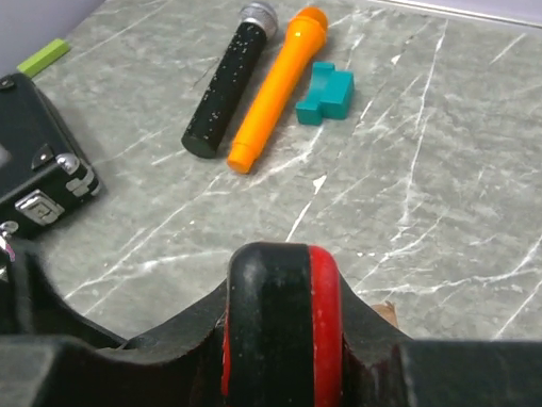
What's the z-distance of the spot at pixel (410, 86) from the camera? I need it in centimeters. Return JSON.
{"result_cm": 46.9}
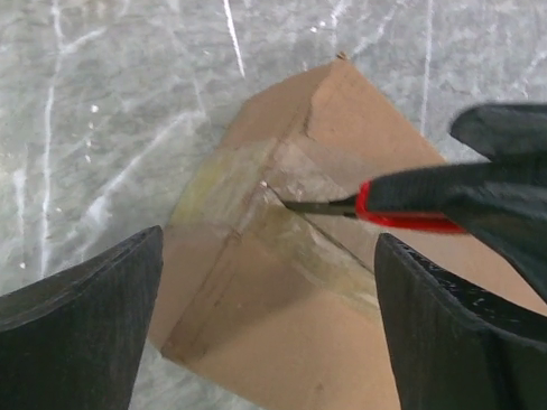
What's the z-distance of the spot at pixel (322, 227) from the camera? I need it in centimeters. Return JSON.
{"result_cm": 20.4}
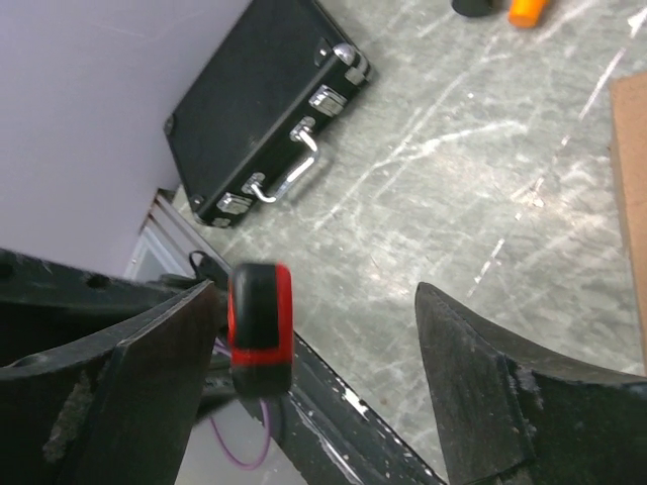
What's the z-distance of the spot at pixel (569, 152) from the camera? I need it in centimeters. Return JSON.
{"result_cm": 33.2}
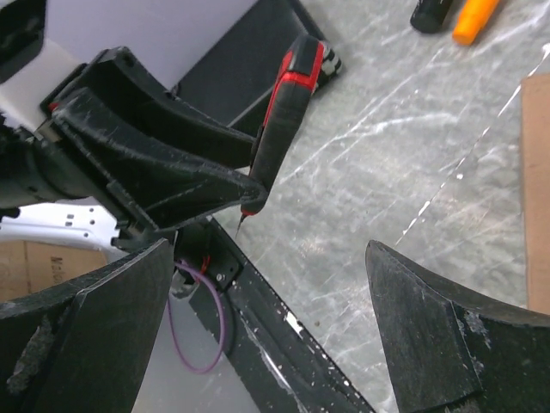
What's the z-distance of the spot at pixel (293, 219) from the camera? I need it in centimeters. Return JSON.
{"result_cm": 48.3}
